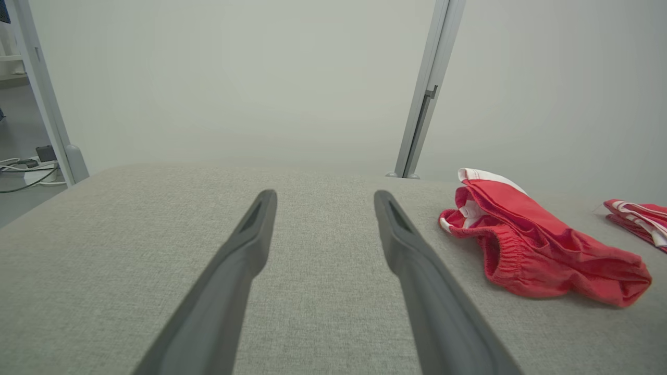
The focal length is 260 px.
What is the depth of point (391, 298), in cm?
22.5
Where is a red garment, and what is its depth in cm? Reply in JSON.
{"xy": [545, 259], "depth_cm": 21.6}
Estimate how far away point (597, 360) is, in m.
0.19
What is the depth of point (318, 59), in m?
0.64
